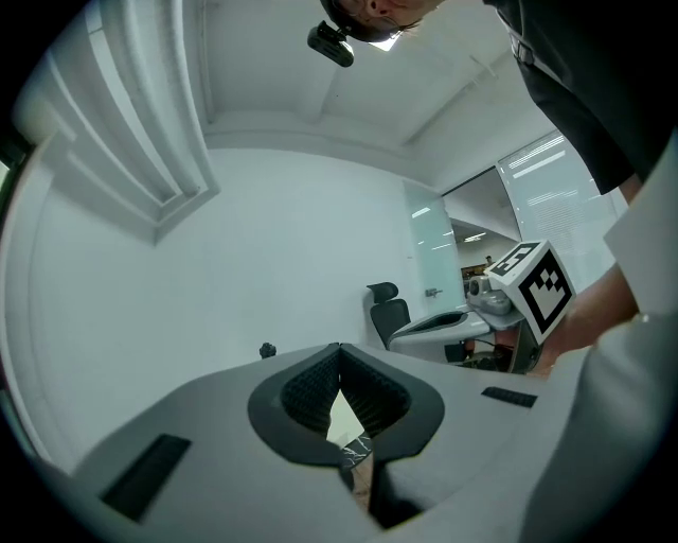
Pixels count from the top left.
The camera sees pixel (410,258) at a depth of 6 feet.
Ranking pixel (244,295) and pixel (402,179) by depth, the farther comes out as pixel (402,179).
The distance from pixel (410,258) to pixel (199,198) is 7 feet.
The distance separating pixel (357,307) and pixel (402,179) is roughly 6 feet.
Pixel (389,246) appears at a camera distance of 5 feet.
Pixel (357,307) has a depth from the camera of 4 feet.
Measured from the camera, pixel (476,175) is 5 feet away.
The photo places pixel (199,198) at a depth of 3 feet.
